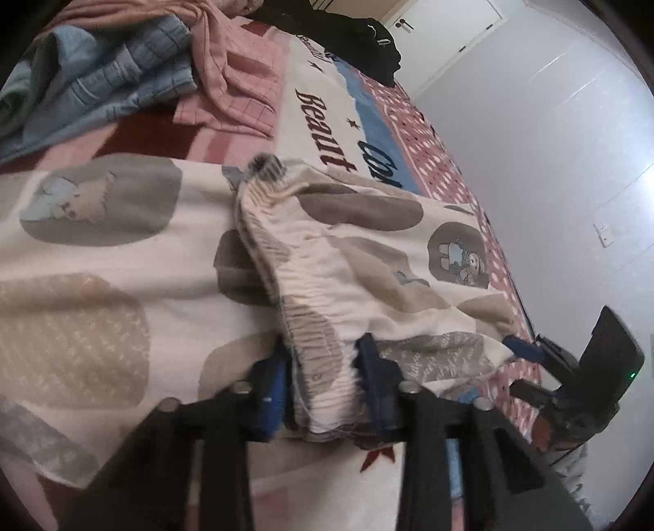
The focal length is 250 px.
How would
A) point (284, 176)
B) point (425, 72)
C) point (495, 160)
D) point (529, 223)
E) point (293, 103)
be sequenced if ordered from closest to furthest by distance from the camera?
point (284, 176), point (293, 103), point (529, 223), point (495, 160), point (425, 72)

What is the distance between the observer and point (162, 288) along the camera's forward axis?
101 millimetres

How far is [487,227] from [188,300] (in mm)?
572

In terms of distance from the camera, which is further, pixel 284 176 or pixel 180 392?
pixel 284 176

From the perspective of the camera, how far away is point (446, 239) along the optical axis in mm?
218

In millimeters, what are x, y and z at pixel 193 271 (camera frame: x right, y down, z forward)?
(-67, -2, 114)

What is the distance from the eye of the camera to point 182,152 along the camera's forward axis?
0.15 metres

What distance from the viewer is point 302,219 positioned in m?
0.15

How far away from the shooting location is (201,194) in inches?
5.12

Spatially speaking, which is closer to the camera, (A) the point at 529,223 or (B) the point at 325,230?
(B) the point at 325,230

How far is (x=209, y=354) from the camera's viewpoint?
0.10 metres

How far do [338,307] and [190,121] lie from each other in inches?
7.49

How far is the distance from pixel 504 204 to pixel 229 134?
1.90 metres

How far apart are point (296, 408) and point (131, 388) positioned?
0.07m

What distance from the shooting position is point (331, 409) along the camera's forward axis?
0.293 ft

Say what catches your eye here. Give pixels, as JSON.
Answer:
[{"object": "wall", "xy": [552, 143]}]

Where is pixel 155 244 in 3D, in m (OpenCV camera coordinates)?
(-0.086, -0.015, 0.104)

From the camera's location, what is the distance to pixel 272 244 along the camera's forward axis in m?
0.12
